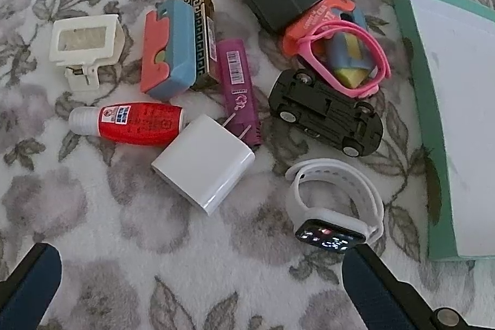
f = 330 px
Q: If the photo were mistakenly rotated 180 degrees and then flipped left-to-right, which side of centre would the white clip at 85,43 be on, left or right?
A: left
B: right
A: A
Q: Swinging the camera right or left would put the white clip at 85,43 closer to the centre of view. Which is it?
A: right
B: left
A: B
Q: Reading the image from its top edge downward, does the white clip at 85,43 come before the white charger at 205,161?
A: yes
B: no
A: A
